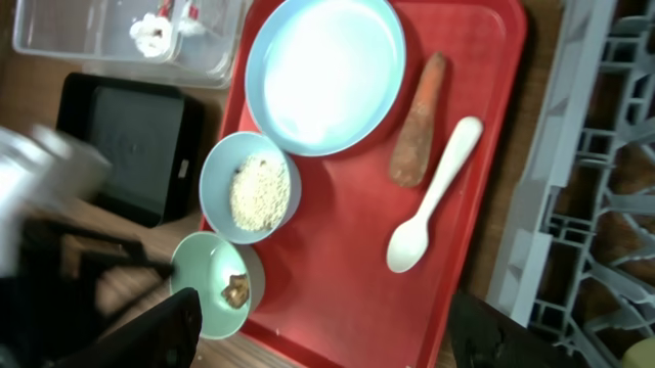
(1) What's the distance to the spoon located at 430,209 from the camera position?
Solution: 0.307 meters
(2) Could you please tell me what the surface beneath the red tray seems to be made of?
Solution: It seems to be made of wood.
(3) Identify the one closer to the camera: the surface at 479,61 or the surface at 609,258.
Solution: the surface at 609,258
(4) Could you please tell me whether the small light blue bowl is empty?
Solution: No, it holds a pile of small, pale grains.
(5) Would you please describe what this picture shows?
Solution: A red tray on a brown surface holds a white spoon, a brownish tapered object and a large pale blue dish, with two smaller bowls at its left edge, a black container and a clear container nearby, and a grey plastic crate or rack on the right.
